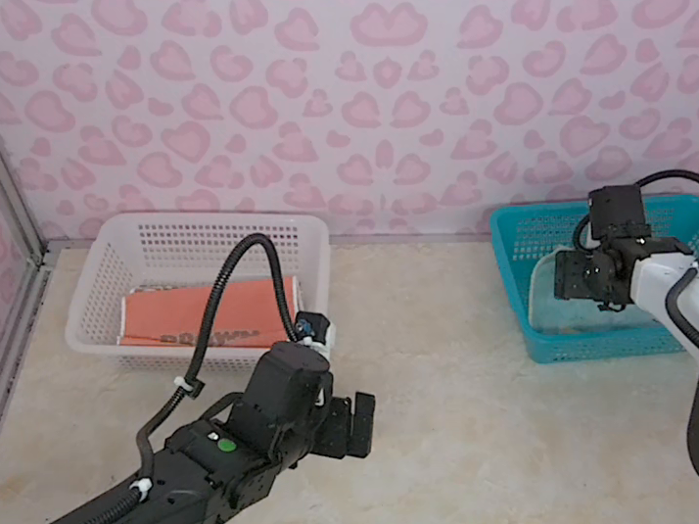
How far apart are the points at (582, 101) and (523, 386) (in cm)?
42.5
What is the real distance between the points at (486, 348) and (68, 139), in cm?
70.5
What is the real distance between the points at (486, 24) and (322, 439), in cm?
60.3
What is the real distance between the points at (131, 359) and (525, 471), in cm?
55.4
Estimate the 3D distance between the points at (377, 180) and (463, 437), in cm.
43.3
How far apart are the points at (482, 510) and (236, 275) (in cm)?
49.3
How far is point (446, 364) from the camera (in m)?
1.072
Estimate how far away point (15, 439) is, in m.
1.013
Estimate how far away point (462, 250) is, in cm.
122.2
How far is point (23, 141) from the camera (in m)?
1.112
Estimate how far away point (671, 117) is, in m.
1.096
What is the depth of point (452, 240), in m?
1.237
